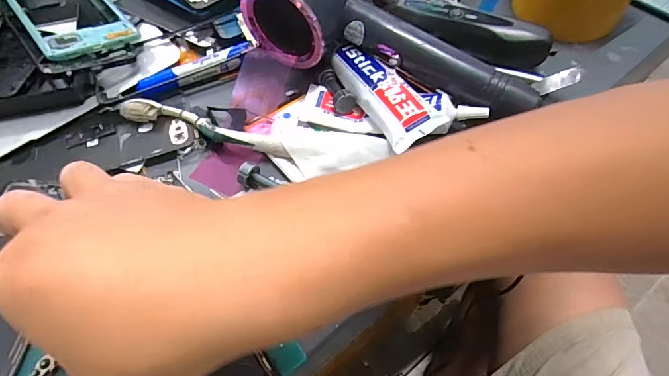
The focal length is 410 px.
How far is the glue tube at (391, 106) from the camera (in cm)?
31.7
